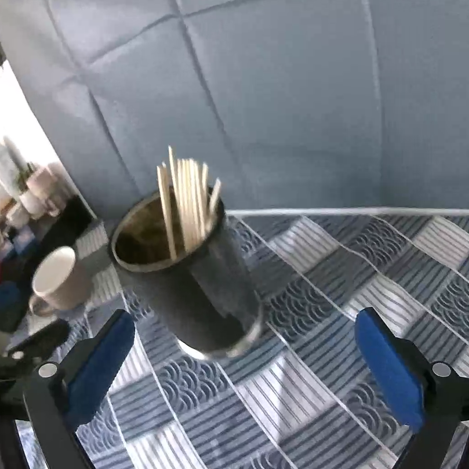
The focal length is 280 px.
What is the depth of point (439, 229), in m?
0.330
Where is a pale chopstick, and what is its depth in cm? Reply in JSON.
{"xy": [162, 170], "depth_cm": 25.1}
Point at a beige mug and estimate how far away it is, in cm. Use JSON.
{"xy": [68, 277], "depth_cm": 36.5}
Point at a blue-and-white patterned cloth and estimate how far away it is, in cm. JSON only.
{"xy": [288, 431], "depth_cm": 21.8}
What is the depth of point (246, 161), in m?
0.385
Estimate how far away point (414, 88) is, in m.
0.239
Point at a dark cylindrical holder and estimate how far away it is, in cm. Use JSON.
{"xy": [202, 293], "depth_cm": 21.9}
